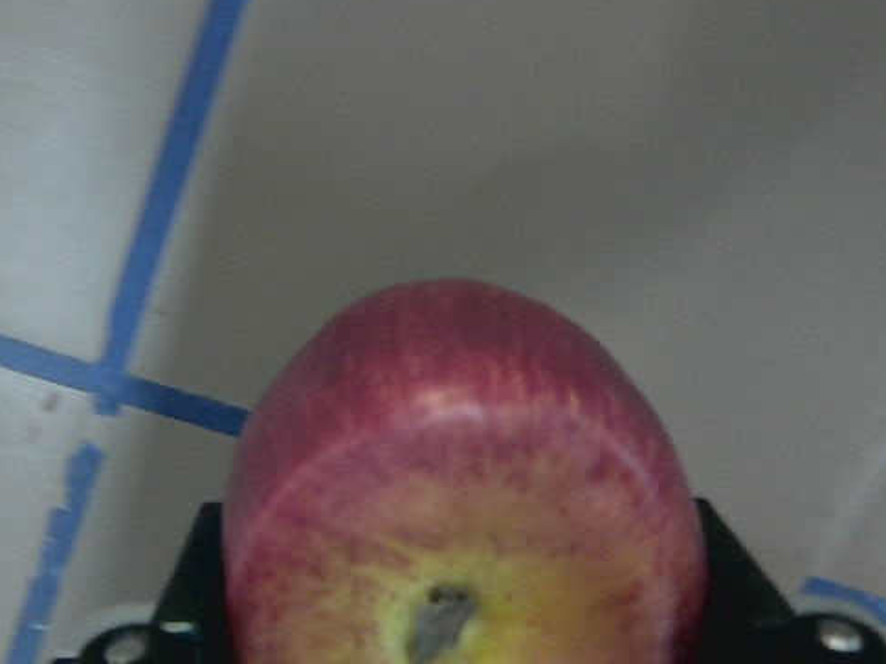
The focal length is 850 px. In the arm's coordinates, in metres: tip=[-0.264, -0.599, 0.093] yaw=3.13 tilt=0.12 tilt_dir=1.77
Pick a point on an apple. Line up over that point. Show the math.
Apple: pixel (463, 481)
Spot straight below the gripper: (450, 531)
Error right in the image ≈ 0.000 m
Error up in the image ≈ 0.022 m
Image right, in the arm's axes = (cos(yaw), sin(yaw)) = (cos(3.13), sin(3.13)) = (-1.000, 0.012)
Image up, in the arm's axes = (-sin(yaw), cos(yaw)) = (-0.012, -1.000)
Move = error right * image right + error up * image up = 0.000 * (-1.000, 0.012) + 0.022 * (-0.012, -1.000) = (0.000, -0.022) m
Goal = tip + move = (-0.264, -0.599) + (0.000, -0.022) = (-0.264, -0.621) m
Length of the move = sqrt(0.000^2 + (-0.022)^2) = 0.022 m
Lined up to begin with (within 0.02 m)? 0.022 >= 0.02, so no
